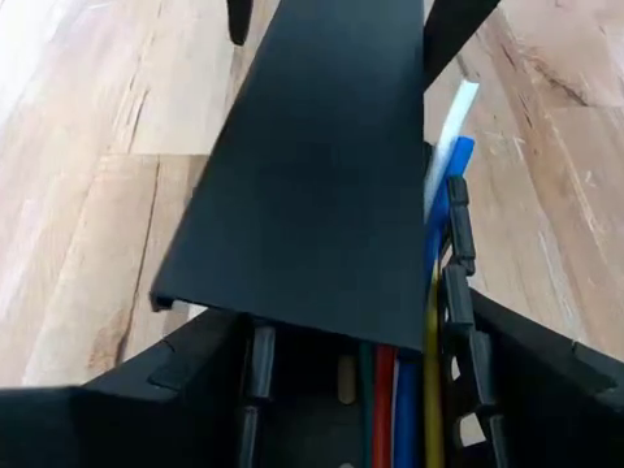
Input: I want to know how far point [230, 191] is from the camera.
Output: About 3.5 inches.
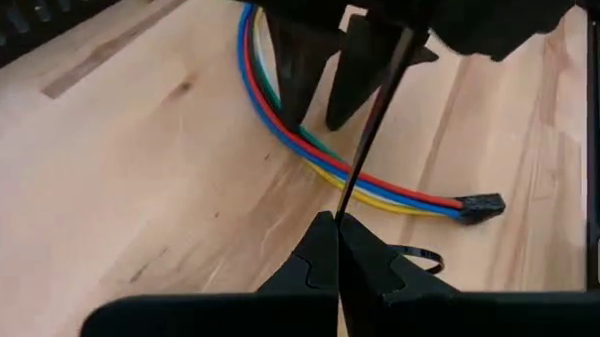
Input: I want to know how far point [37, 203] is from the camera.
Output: About 6.4 inches.
